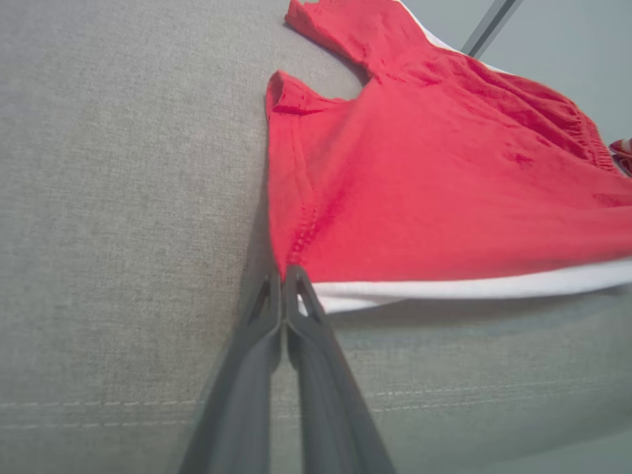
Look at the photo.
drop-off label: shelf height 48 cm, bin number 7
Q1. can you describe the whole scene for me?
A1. a red piece of fabric with a white edge, probably a piece of clothing, lies on a grey fabric surface with stitched lines. two dark gripper fingers come up from the bottom and meet at its near corner. a bit of another reddish patterned item shows at the right edge.

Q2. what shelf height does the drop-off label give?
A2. the label gives a shelf height of 48 cm.

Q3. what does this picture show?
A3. a gripper with its fingertips at the corner of a red and white cloth item on a grey fabric surface.

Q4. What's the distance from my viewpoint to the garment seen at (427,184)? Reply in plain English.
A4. About 0.20 m.

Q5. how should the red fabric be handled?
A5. pinch the edge and lift gently

